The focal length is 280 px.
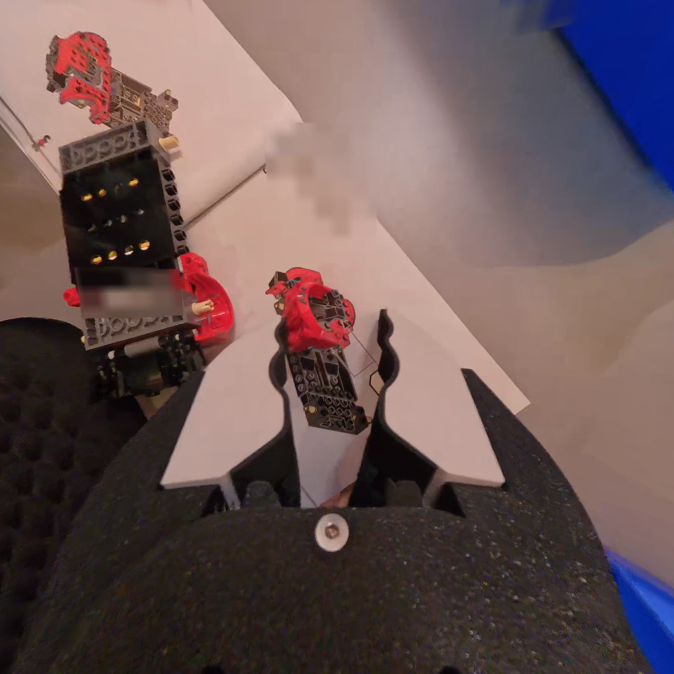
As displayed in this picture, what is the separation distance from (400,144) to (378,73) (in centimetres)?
4.2

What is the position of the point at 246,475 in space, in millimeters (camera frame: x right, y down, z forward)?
(-21, 32, 65)

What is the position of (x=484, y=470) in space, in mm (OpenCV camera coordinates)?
(33, 30, 63)

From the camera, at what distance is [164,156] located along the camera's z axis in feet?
0.474

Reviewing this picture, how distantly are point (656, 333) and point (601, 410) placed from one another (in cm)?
5.0

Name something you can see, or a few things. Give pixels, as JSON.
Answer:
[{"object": "instruction booklet", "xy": [364, 255]}]

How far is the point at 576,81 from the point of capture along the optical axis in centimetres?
15.4

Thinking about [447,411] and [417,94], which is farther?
[417,94]

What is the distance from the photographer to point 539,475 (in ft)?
0.203

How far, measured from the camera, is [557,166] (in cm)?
15.3

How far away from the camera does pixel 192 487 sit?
2.40 inches

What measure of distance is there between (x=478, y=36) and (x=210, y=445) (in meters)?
0.237

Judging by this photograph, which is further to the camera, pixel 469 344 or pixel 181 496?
pixel 469 344

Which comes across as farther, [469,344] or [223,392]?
[469,344]

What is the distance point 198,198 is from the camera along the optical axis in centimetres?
15.3

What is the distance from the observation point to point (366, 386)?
0.150 m

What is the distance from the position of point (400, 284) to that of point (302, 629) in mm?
138

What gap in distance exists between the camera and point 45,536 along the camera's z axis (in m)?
0.133
